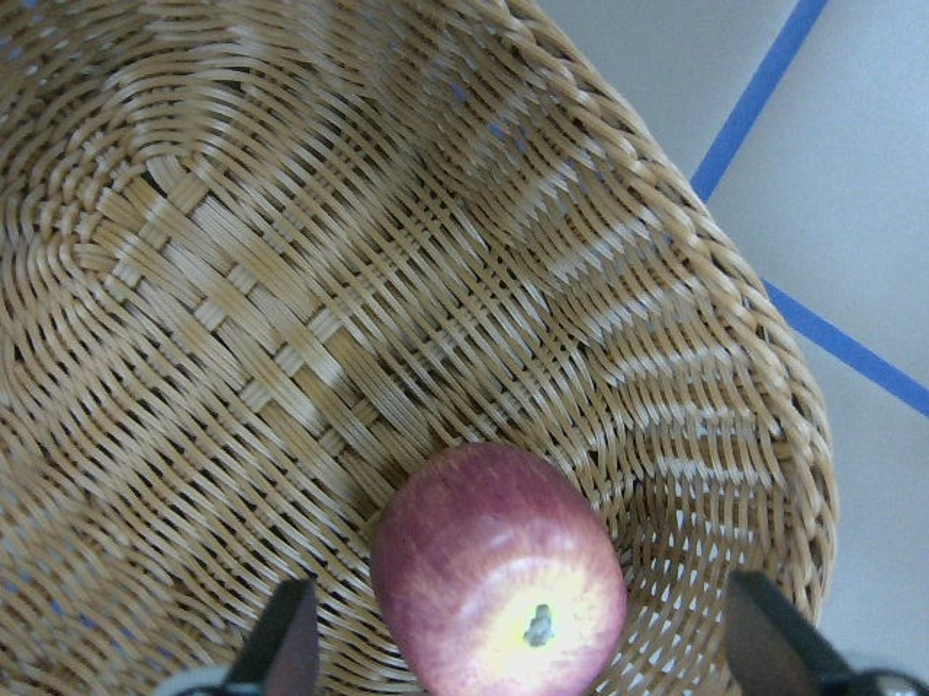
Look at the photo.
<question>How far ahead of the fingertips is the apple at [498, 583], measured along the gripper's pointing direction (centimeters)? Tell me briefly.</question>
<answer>2.7 cm more.</answer>
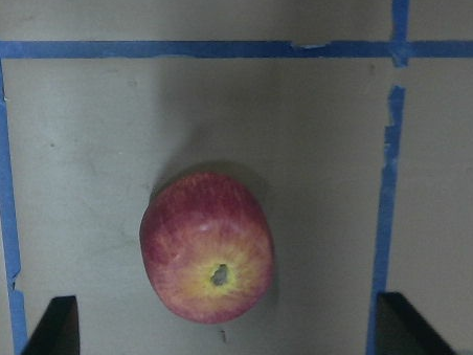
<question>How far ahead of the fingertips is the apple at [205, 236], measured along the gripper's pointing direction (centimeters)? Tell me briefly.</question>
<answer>8.4 cm more.</answer>
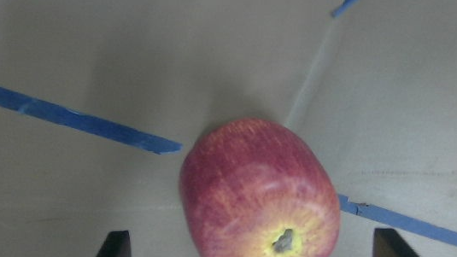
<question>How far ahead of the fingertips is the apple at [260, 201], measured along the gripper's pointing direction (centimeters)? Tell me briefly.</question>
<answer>1.0 cm more.</answer>
